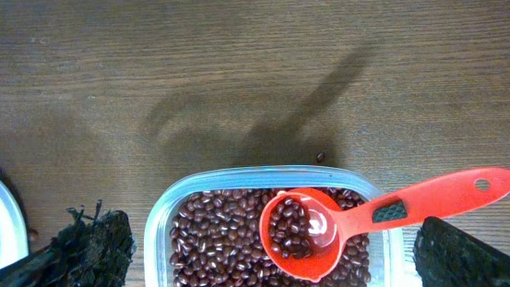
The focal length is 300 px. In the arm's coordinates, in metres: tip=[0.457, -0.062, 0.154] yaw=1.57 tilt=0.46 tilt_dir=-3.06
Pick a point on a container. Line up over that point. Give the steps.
Container: pixel (283, 176)
Spot straight below the gripper: (284, 180)
Error right in the image ≈ 0.000 m
Error up in the image ≈ 0.002 m
Image right, in the arm's axes = (cos(yaw), sin(yaw)) = (cos(1.57), sin(1.57)) = (0.001, 1.000)
Image up, in the arm's axes = (-sin(yaw), cos(yaw)) = (-1.000, 0.001)
Move = error right × image right + error up × image up = 0.000 × (0.001, 1.000) + 0.002 × (-1.000, 0.001) = (-0.002, 0.000) m
Target = tip + move = (0.457, -0.062) + (-0.002, 0.000) = (0.455, -0.062) m
Distance to move = √((-0.002)² + 0.000²) = 0.002 m
Already lined up (within 0.02 m)? 0.002 < 0.02, so yes
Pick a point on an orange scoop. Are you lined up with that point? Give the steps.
Orange scoop: pixel (447, 195)
Spot straight below the gripper: (284, 180)
Error right in the image ≈ 0.077 m
Error up in the image ≈ 0.001 m
Image right, in the arm's axes = (cos(yaw), sin(yaw)) = (cos(1.57), sin(1.57)) = (0.001, 1.000)
Image up, in the arm's axes = (-sin(yaw), cos(yaw)) = (-1.000, 0.001)
Move = error right × image right + error up × image up = 0.077 × (0.001, 1.000) + 0.001 × (-1.000, 0.001) = (-0.001, 0.077) m
Target = tip + move = (0.457, -0.062) + (-0.001, 0.077) = (0.456, 0.015) m
Distance to move = √((-0.001)² + 0.077²) = 0.077 m
Lined up (within 0.02 m)? 0.077 ≥ 0.02, so no
